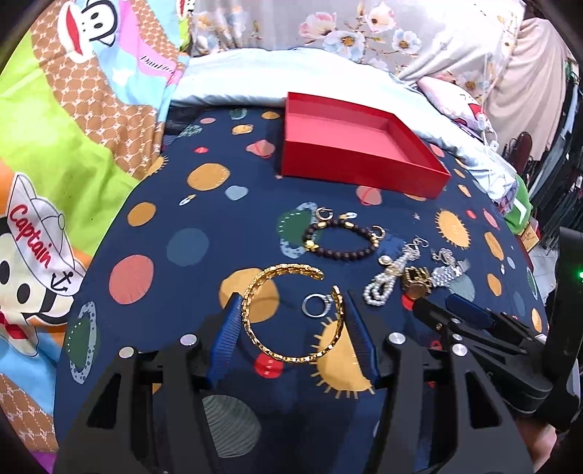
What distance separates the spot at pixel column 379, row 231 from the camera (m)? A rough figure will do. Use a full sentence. The estimated depth of the spot at pixel column 379, row 231 from the camera is 0.23m.
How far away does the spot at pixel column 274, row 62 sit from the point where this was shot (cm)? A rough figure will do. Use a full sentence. From the lens, the spot at pixel column 274, row 62 is about 71cm away.
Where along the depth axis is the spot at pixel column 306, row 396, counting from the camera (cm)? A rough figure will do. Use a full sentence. The depth of the spot at pixel column 306, row 396 is 12cm.
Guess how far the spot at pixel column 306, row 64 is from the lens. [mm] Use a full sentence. The spot at pixel column 306, row 64 is at a depth of 764mm.
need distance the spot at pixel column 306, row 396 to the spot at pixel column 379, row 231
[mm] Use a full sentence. The estimated distance from the spot at pixel column 379, row 231 to the spot at pixel column 306, row 396 is 181mm.
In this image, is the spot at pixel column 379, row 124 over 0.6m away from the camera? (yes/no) No
